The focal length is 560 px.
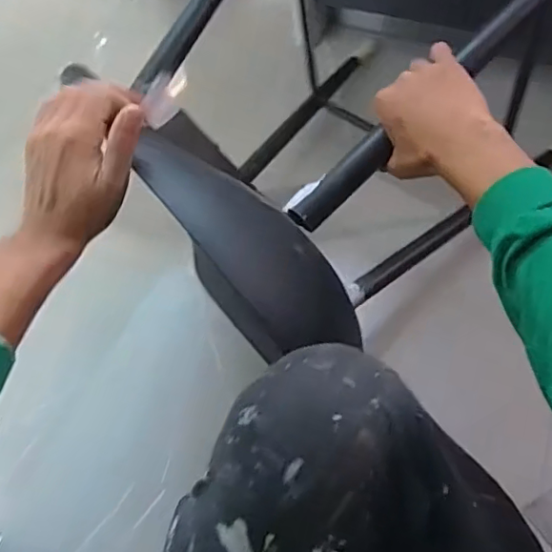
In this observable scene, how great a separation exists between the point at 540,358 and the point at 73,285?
25.81 inches

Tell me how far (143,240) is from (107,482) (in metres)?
0.33

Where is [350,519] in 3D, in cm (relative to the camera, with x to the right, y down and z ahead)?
(4.6, 14.2, 34.9)

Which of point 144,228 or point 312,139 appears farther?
point 312,139

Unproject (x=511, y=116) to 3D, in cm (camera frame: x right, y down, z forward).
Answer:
(29.8, -20.1, 66.5)

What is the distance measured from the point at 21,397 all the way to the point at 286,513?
553mm

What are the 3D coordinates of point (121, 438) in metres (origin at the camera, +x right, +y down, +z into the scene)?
(-0.203, 0.213, 0.817)

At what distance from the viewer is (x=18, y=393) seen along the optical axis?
78.6 cm

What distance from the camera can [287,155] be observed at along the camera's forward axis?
926 mm

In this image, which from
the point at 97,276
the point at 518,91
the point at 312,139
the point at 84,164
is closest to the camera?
the point at 84,164

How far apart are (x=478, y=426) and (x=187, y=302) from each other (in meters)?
0.49

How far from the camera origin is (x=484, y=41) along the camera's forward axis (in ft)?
1.61

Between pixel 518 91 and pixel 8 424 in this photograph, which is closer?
pixel 518 91

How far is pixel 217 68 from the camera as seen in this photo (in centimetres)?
107.7

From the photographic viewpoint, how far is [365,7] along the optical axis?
1.12 meters

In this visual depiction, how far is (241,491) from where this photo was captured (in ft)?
1.18

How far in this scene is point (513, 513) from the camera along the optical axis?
0.50 m

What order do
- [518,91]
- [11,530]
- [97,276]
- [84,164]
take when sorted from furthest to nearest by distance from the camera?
1. [97,276]
2. [11,530]
3. [518,91]
4. [84,164]

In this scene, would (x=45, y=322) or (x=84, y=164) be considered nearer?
(x=84, y=164)

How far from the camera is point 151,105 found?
612mm

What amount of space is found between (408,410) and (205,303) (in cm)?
52.3

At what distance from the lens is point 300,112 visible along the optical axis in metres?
0.96

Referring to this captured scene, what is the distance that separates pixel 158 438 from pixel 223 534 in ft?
1.55
